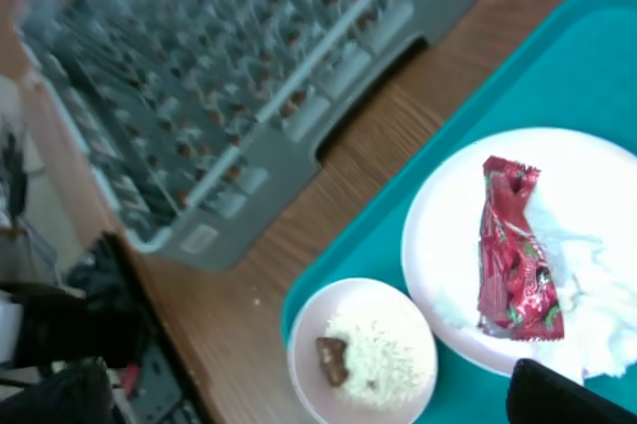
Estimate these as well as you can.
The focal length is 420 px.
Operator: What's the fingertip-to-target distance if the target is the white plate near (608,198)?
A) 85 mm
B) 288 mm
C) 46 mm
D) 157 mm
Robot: B
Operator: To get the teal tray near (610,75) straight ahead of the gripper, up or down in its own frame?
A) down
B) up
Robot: B
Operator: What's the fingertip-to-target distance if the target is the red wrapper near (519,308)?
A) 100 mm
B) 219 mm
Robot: B
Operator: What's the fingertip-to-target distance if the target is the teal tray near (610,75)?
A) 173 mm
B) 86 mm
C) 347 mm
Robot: C
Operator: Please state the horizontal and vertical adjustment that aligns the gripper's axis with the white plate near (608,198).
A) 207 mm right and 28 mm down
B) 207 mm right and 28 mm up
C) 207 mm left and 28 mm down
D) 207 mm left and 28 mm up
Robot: A
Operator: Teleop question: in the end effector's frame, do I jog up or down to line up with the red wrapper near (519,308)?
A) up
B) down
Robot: B
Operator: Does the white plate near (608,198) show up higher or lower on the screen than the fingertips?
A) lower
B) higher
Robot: B
